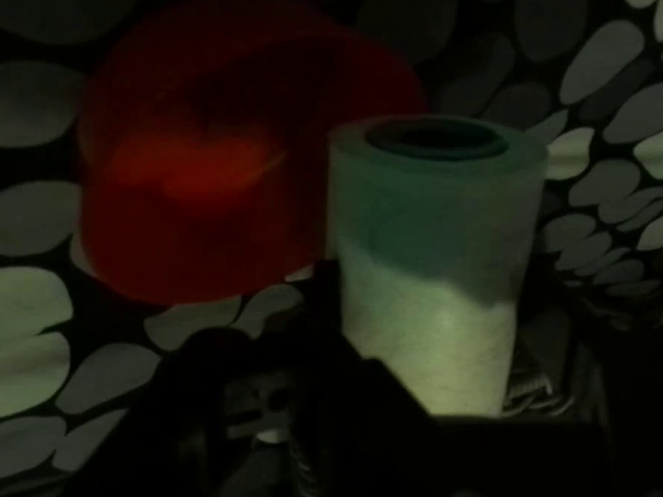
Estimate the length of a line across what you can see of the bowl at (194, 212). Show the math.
Actual span ≈ 11.5 cm
Opposite edges: (119, 293), (316, 10)
Span in the image = sqrt((316 - 119)^2 + (293 - 10)^2) = 345 px
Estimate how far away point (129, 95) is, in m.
0.146
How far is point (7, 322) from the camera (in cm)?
23.4
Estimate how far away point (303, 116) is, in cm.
21.5
